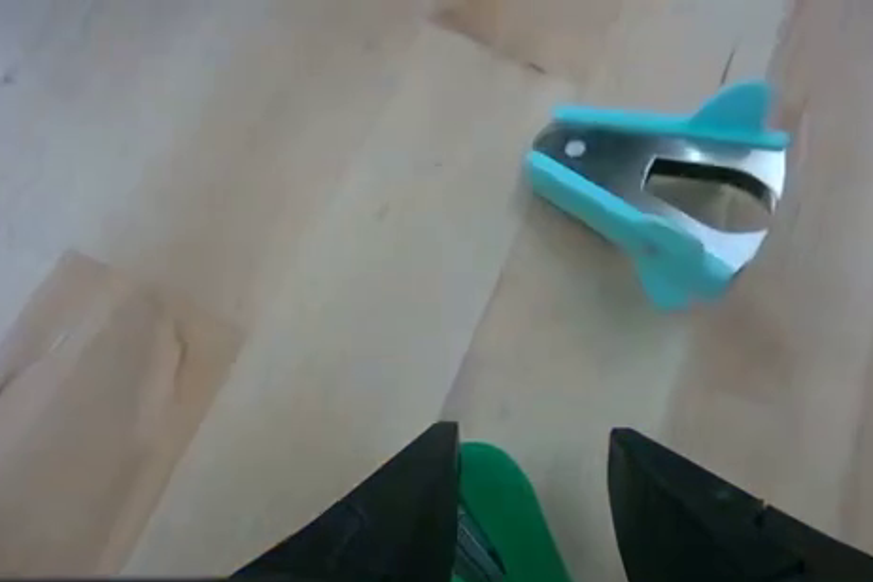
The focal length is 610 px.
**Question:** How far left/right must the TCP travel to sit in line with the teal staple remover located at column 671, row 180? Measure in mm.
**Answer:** 43 millimetres right

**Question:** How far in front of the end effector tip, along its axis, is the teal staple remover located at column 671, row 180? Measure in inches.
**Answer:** 3.0 inches

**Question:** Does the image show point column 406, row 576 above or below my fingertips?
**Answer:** below

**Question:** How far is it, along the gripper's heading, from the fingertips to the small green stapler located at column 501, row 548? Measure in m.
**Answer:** 0.013 metres

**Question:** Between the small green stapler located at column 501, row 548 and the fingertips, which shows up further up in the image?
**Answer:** the fingertips

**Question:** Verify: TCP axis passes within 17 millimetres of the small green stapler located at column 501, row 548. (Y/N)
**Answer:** N

